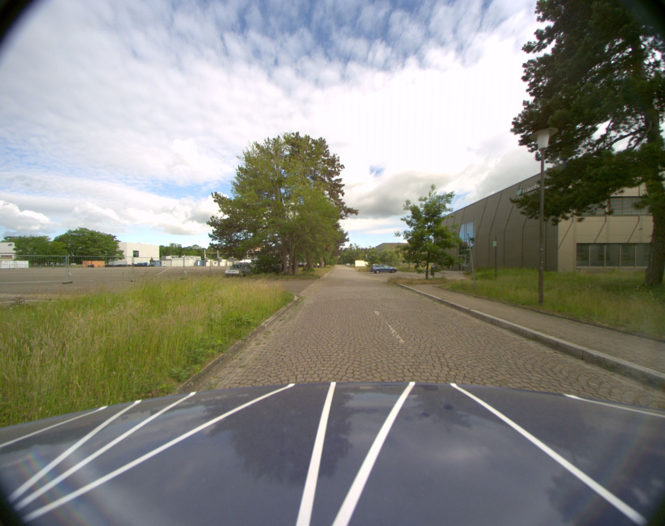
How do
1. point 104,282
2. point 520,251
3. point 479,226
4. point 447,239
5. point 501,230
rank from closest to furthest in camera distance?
point 447,239 < point 104,282 < point 520,251 < point 501,230 < point 479,226

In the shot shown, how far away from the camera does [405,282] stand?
55.3 ft

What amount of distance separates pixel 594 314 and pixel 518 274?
53.2 feet

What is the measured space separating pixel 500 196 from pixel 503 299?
25.1 meters

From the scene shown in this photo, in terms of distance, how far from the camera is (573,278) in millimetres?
17432

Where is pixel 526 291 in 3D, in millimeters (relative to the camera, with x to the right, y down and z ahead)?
(8042, 1081, 9762)

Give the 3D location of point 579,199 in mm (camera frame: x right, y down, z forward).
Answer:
(9761, -2635, 9275)

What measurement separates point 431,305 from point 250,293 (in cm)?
719

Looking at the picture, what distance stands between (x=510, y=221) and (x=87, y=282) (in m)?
40.6

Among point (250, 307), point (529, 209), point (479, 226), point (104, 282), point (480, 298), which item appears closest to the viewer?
point (250, 307)

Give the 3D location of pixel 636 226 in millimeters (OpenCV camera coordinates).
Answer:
(26247, -3418, 20259)

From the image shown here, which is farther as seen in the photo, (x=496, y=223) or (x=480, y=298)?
(x=496, y=223)

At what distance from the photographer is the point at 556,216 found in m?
10.7

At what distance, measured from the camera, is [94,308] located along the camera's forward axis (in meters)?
5.83

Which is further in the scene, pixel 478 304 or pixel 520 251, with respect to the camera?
pixel 520 251

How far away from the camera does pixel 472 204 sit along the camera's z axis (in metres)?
34.0

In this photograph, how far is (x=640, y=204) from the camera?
7068mm

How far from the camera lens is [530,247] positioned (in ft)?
77.6

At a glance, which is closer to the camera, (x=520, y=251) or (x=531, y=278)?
(x=531, y=278)

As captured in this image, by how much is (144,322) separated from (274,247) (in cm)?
2357

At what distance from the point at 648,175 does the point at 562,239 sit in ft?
56.5

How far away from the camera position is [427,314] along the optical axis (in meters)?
7.87

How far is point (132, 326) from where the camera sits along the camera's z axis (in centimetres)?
406
